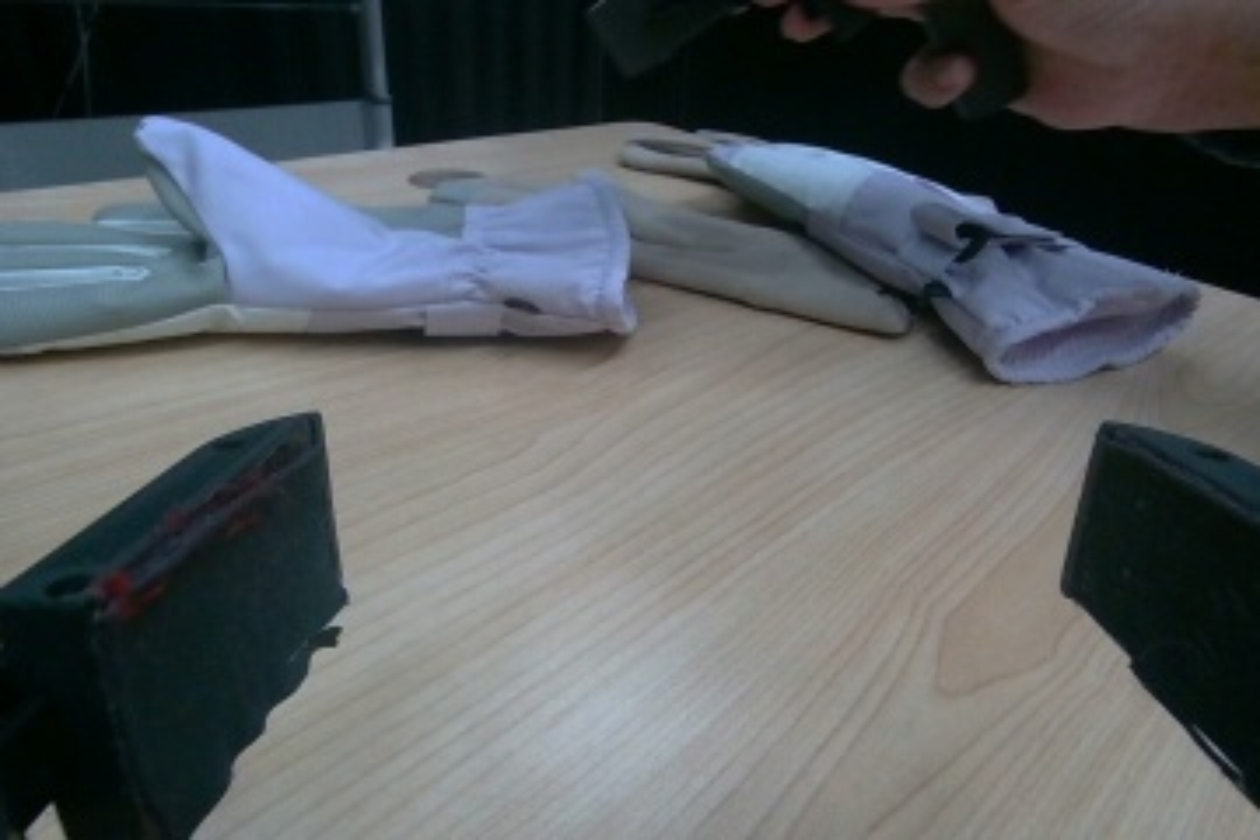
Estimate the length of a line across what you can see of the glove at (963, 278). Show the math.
True span ≈ 22.3 cm
Edges: (726, 184), (1152, 353)
Span in pixels = √((1152 − 726)² + (353 − 184)²) = 458 px
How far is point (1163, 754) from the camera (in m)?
0.154
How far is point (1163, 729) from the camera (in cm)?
15.9
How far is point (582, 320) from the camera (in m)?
0.268
